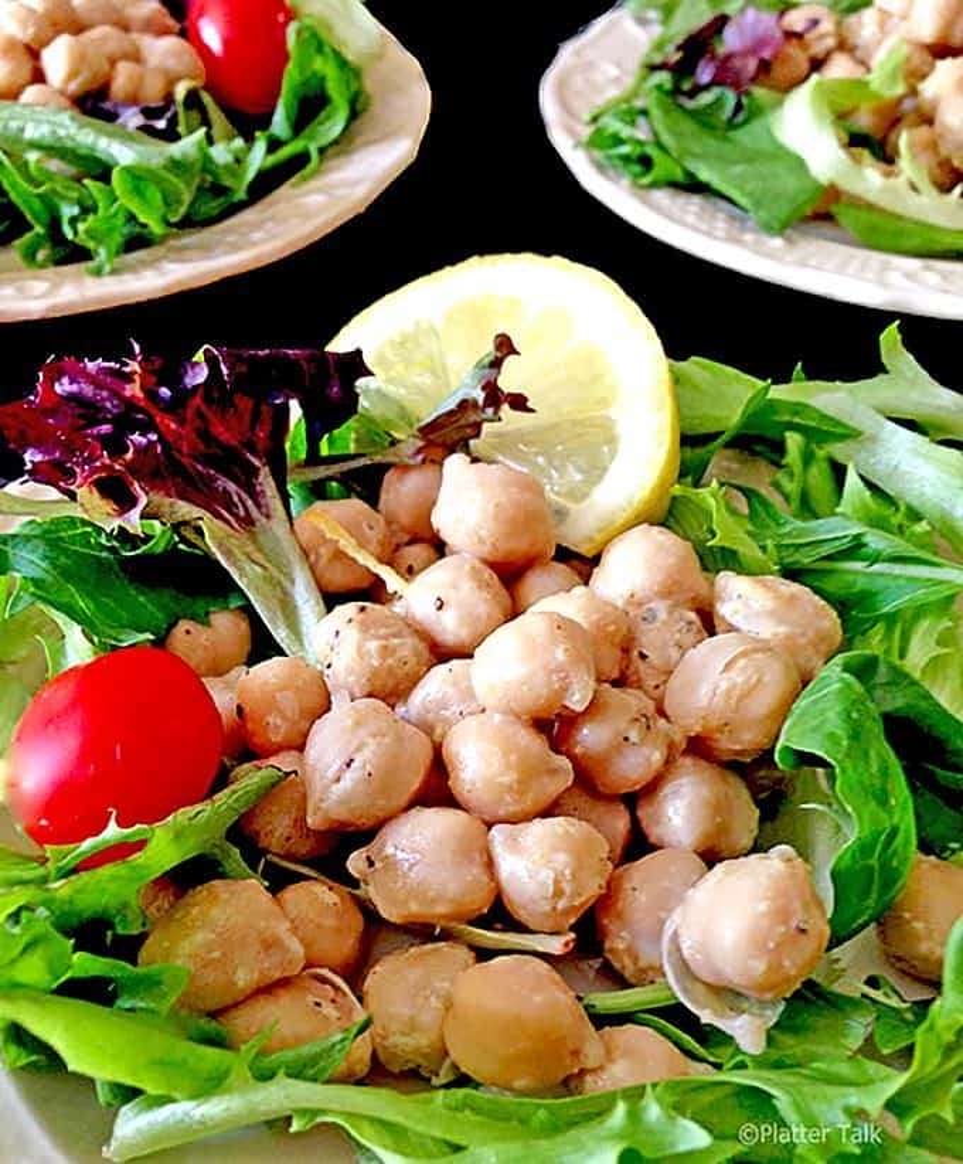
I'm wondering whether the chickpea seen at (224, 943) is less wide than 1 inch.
Yes
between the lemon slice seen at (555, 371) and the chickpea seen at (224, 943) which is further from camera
The lemon slice
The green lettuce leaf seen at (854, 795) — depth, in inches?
9 inches
